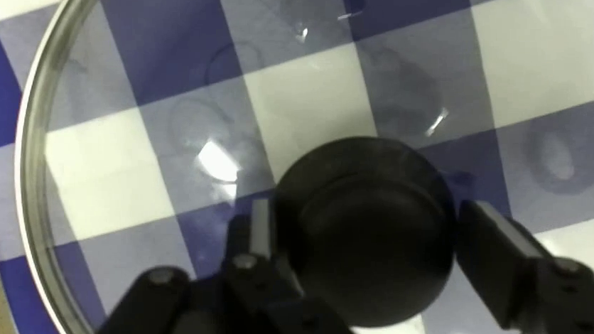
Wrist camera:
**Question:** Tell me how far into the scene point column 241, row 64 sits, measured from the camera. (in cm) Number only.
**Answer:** 18.8

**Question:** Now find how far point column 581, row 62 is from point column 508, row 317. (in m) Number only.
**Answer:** 0.100

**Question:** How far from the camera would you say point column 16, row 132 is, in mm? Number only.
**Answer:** 196

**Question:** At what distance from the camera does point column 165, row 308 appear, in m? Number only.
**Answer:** 0.105

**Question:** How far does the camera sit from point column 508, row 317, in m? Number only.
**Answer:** 0.136

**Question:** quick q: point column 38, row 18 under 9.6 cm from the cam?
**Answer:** no

